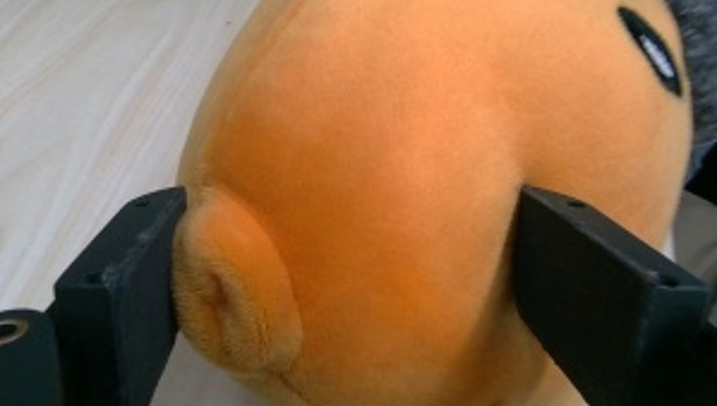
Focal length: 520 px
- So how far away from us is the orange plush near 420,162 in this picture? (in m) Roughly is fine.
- About 0.09 m from the camera.
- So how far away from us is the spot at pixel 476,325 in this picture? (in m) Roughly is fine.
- About 0.09 m from the camera.
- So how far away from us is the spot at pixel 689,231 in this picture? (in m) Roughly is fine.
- About 0.38 m from the camera.
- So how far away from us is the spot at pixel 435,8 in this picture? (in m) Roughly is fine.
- About 0.11 m from the camera.
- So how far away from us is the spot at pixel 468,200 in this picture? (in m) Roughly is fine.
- About 0.09 m from the camera.
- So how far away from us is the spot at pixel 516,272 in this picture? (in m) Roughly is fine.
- About 0.10 m from the camera.
